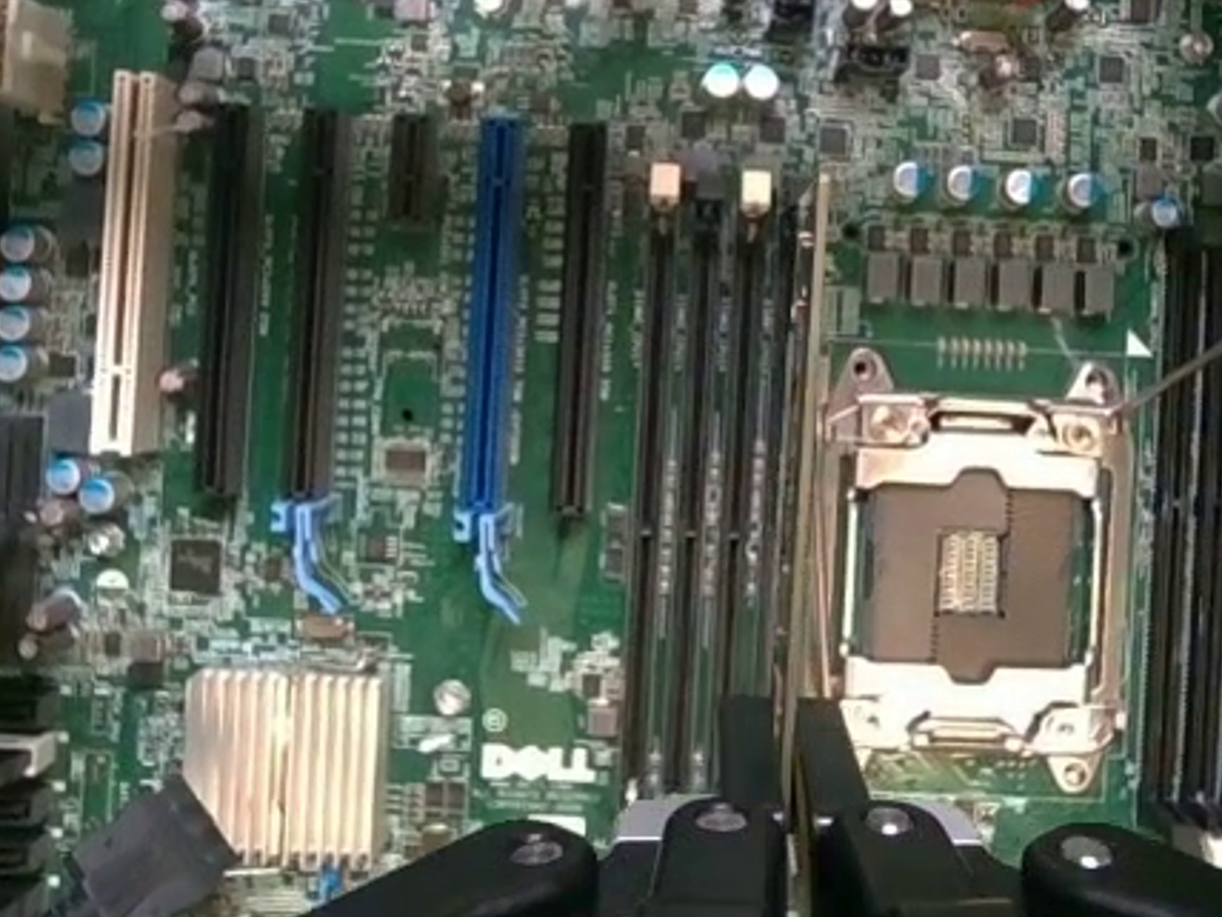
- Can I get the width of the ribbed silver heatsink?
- Roughly 1.8 inches
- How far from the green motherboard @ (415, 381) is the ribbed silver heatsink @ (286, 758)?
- Roughly 3.6 inches
